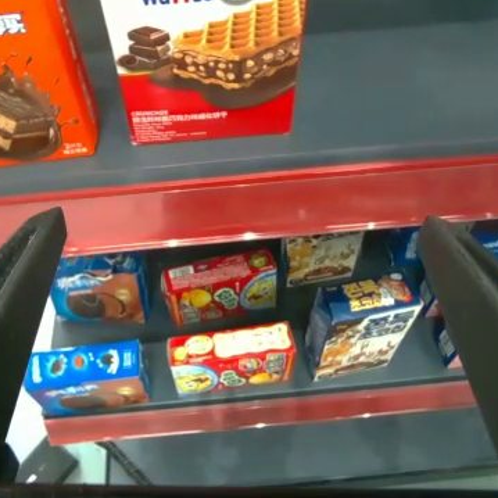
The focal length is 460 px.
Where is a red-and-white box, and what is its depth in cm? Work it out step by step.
Position in the image: (207, 52)
Opposite edges: (118, 71), (296, 71)
Size in pixels = 296 - 118 = 178 px
Actual size ≈ 9.3 cm
Distance from the camera = focal length × actual size / size in pixels = 460 × 9.3 / 178 = 24.0 cm
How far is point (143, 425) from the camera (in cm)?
58.0
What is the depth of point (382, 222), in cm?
27.7
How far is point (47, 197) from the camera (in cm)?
26.2
